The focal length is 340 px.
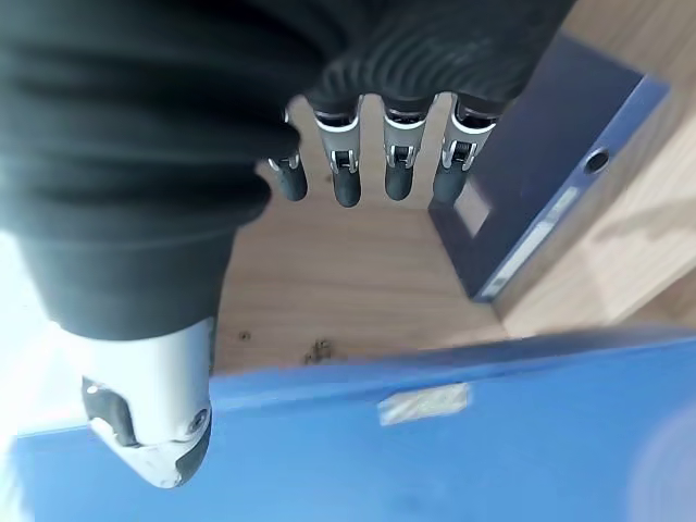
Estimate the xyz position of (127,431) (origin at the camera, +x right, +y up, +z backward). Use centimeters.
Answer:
(-4.8, -3.6, -8.2)

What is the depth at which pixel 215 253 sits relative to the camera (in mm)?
69

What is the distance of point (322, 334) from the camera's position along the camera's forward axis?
15.67 inches

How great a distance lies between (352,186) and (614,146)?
34.4cm

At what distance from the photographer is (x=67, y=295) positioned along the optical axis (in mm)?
62

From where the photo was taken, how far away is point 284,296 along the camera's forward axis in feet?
1.366

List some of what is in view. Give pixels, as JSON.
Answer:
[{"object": "folder", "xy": [435, 435]}]

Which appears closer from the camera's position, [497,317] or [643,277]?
[643,277]

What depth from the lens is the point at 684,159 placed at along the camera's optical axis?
0.301 m

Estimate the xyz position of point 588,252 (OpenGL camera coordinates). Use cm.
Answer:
(28.8, 2.7, -38.3)

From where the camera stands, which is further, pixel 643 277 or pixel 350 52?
pixel 643 277

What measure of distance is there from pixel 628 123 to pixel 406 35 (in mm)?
400

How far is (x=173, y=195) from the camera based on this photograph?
5.6 centimetres

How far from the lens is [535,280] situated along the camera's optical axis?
0.448 m

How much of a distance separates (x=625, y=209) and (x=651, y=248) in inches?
1.90

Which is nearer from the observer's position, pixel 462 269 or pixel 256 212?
pixel 256 212

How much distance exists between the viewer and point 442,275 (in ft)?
1.688
